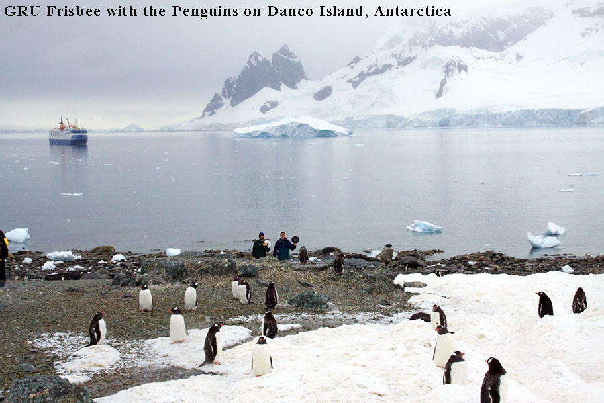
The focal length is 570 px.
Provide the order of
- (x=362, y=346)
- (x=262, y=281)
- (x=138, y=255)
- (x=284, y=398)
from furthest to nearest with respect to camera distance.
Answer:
(x=138, y=255)
(x=262, y=281)
(x=362, y=346)
(x=284, y=398)

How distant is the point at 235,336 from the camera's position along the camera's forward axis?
29.8 ft

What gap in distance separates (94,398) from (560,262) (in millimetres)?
16486

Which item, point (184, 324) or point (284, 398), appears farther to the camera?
point (184, 324)

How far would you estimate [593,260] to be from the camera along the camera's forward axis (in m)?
18.9

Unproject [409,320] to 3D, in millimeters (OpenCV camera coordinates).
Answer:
(1811, 1992, 9617)

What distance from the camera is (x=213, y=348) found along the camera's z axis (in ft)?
24.7

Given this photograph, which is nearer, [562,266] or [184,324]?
[184,324]

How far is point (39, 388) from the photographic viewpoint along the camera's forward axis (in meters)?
5.49

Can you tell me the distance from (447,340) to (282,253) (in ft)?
29.8

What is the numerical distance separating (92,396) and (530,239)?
1942cm

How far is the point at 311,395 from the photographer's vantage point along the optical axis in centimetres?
633

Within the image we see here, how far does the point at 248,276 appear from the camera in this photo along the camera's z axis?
43.8ft

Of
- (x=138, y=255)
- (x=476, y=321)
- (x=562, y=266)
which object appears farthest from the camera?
(x=138, y=255)

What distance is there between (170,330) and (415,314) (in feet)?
13.9

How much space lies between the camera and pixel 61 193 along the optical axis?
40.2 metres

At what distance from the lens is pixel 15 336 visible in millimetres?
8789

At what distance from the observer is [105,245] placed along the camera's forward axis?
23.6 meters

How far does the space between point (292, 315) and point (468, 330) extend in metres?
3.16

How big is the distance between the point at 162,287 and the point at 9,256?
34.7 ft

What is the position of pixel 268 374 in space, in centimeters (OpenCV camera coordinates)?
(-40, 211, 697)

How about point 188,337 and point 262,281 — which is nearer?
point 188,337

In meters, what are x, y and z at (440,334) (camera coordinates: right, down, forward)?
(1.71, 1.63, 7.05)
